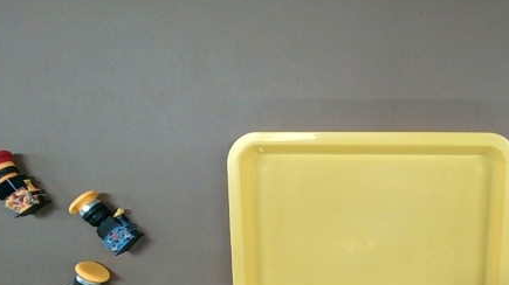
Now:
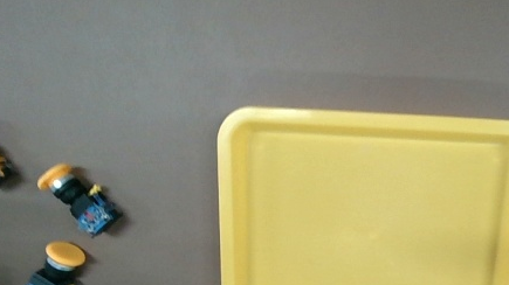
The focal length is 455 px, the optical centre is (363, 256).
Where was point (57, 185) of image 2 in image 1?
[86, 209]
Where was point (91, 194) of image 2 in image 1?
[116, 216]
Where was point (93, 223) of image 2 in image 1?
[117, 242]
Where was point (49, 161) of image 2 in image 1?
[79, 189]
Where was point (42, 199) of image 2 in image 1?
[72, 223]
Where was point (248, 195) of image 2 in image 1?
[256, 212]
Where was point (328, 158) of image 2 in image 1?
[327, 175]
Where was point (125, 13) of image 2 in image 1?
[145, 57]
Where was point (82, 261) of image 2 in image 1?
[107, 277]
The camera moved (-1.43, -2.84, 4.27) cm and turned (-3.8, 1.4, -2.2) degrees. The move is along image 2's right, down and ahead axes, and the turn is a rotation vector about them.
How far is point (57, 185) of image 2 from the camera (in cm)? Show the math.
In image 1: (86, 209)
Lens distortion: small
Without the rotation = (86, 209) rotated by (3.8, -1.4, 2.2) degrees = (70, 166)
Parallax in y = 166 - 185 = -19 px
Pixels from centre = 166 - 256 = -90 px
Depth = (focal length * move down - pixels from centre * move ahead) / parallax = (455 * (-2.84) - (-90) * 4.27) / (-19) = (-1292.2 - (-384.3)) / (-19) = -907.9 / (-19) = 47.8 cm
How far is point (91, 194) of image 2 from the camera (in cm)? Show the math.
In image 1: (116, 216)
Lens distortion: small
Without the rotation = (116, 216) rotated by (3.8, -1.4, 2.2) degrees = (101, 175)
Parallax in y = 175 - 194 = -19 px
Pixels from centre = 175 - 256 = -81 px
Depth = (focal length * move down - pixels from centre * move ahead) / parallax = (455 * (-2.84) - (-81) * 4.27) / (-19) = (-1292.2 - (-345.87)) / (-19) = -946.33 / (-19) = 49.8 cm
